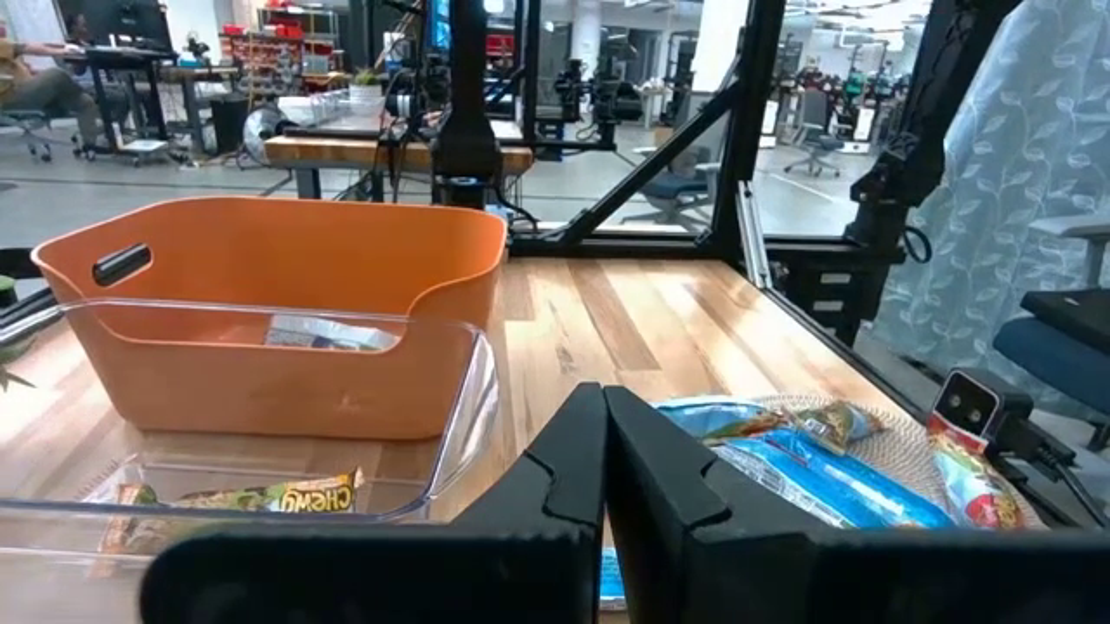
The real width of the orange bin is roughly 24.4 cm.
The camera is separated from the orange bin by 51.0 cm.
